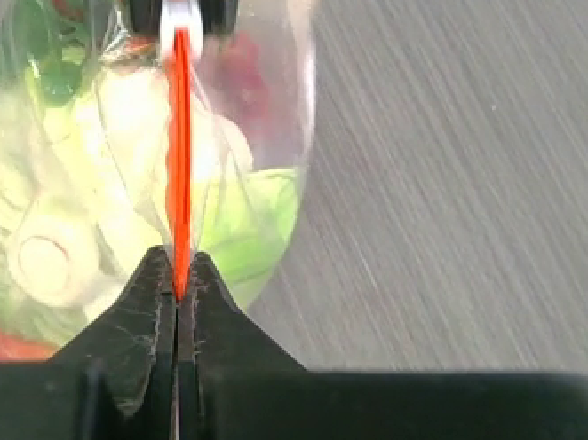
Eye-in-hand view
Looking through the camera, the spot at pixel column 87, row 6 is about 20.8cm away.
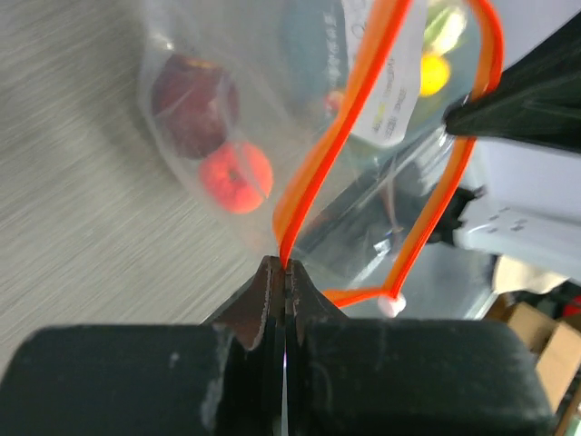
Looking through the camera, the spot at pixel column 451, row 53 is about 57.2cm away.
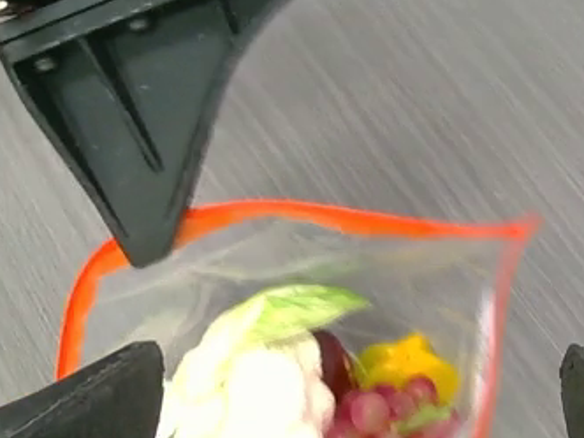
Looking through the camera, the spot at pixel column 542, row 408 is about 44.2cm away.
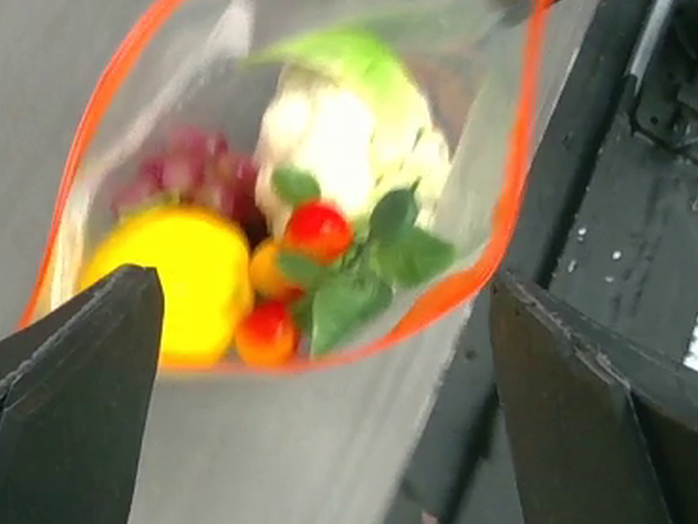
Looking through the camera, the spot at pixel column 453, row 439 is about 46.4cm away.
